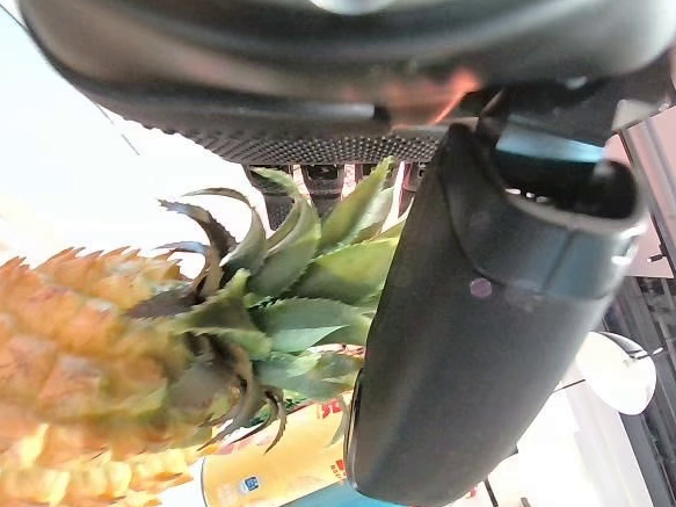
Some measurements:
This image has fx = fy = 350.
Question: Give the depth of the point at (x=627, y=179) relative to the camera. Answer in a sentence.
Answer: The point at (x=627, y=179) appears at a camera distance of 5.8 cm.

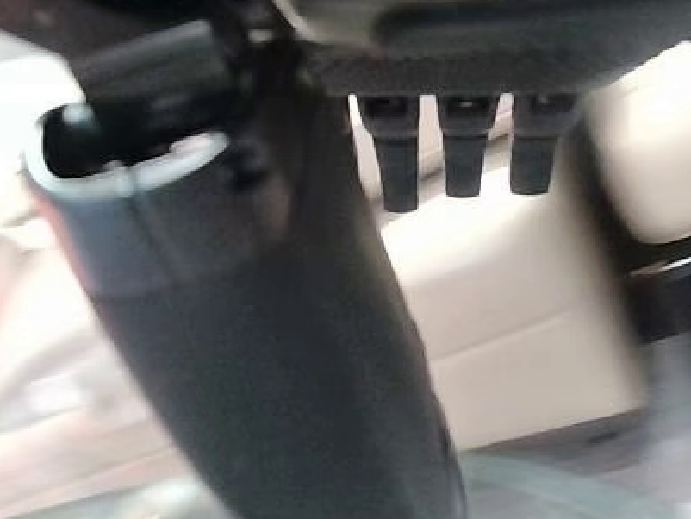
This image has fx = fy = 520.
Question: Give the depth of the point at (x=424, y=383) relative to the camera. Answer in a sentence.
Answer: The point at (x=424, y=383) appears at a camera distance of 8.8 cm.

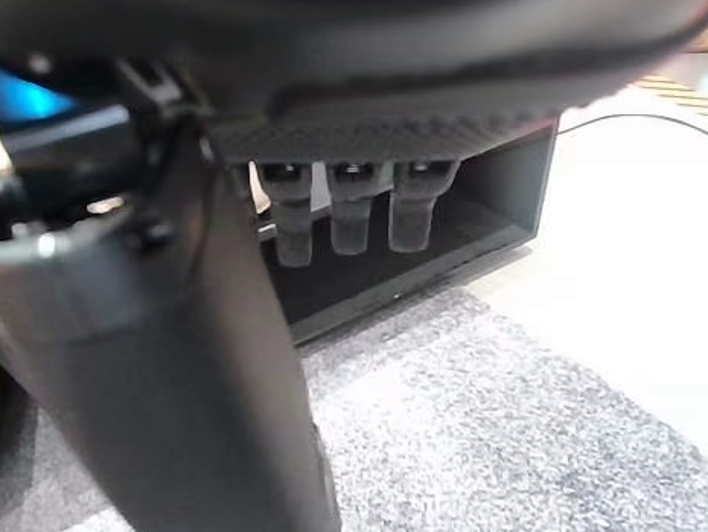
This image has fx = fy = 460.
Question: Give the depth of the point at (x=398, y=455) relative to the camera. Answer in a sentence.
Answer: The point at (x=398, y=455) appears at a camera distance of 47.1 cm.

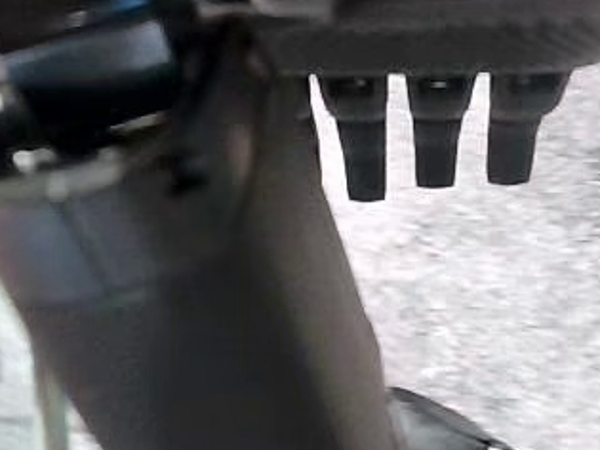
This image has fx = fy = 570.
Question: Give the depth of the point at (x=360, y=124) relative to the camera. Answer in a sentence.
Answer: The point at (x=360, y=124) appears at a camera distance of 13.7 cm.

